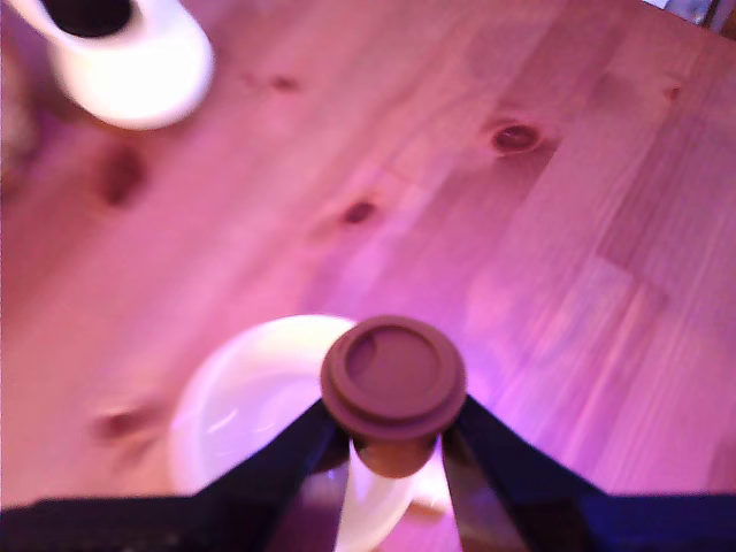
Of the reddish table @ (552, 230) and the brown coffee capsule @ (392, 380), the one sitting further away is the reddish table.
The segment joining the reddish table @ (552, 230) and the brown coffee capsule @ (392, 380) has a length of 22.4 cm.
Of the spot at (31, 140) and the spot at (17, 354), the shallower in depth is the spot at (17, 354).
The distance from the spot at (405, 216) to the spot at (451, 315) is 6.2 cm.
